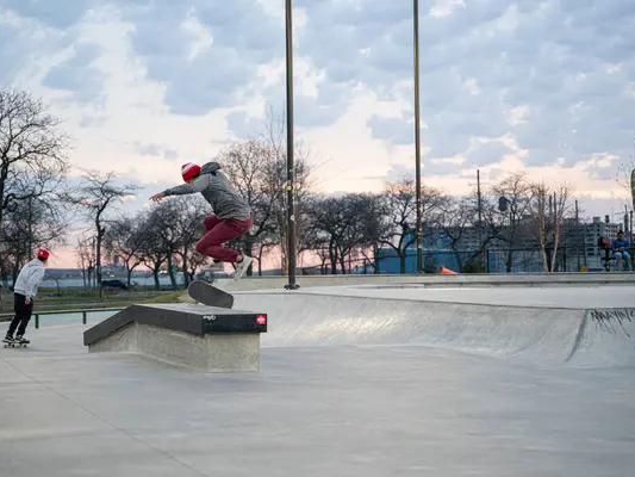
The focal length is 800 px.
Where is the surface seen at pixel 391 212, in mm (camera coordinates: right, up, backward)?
(7184, 2493, -77935)

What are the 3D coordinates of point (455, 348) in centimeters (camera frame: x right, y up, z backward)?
(157, -125, -910)

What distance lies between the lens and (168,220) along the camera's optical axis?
217 feet

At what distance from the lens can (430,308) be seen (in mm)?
10438

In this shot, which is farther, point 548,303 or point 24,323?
point 24,323

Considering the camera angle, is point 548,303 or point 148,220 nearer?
point 548,303

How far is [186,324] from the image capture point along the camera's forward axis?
7.70 m

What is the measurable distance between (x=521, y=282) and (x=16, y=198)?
24.5 m

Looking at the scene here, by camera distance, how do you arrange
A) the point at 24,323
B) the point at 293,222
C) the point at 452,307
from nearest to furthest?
the point at 452,307
the point at 24,323
the point at 293,222

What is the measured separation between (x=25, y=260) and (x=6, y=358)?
148 feet

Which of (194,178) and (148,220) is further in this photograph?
(148,220)

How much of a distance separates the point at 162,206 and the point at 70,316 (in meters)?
31.1

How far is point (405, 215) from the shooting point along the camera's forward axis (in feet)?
254

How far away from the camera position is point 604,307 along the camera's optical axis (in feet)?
28.3

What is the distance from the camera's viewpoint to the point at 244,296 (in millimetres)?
16463

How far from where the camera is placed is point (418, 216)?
2562cm

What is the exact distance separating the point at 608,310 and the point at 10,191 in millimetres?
35867

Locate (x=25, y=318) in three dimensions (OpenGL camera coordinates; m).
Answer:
(-5.30, -1.46, -14.44)

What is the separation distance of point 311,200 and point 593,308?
63546 millimetres

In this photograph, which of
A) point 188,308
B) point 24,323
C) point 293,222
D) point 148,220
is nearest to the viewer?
point 188,308

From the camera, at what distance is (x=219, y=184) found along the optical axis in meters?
9.90

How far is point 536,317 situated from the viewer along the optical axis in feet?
28.7

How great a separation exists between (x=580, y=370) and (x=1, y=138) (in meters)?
34.5
